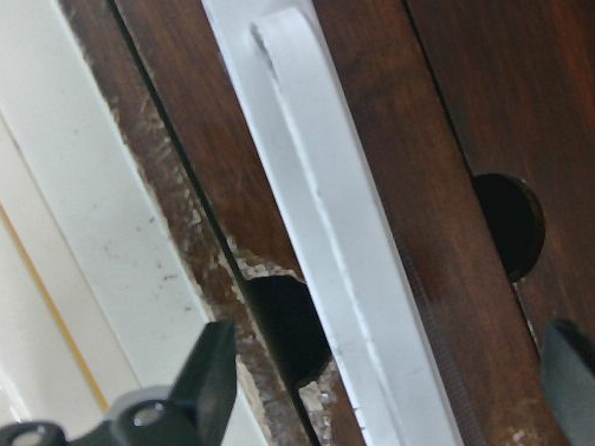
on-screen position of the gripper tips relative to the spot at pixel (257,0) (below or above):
Below.
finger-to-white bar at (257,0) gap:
99 mm.
